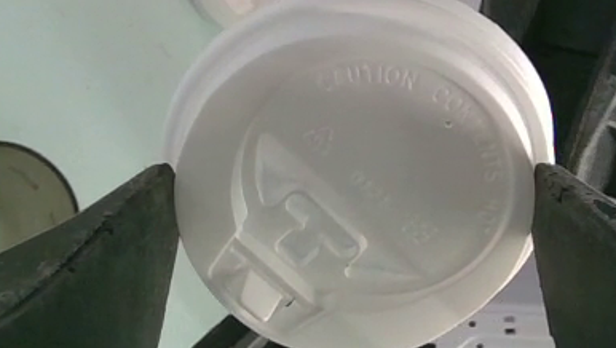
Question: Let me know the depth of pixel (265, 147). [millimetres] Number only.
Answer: 148

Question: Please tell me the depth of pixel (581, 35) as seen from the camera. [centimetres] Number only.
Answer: 23.4

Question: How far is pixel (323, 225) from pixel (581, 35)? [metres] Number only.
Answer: 0.138

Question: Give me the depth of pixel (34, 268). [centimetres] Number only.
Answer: 9.4

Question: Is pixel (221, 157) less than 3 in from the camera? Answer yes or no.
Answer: No.

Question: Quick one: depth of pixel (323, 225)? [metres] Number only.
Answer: 0.154

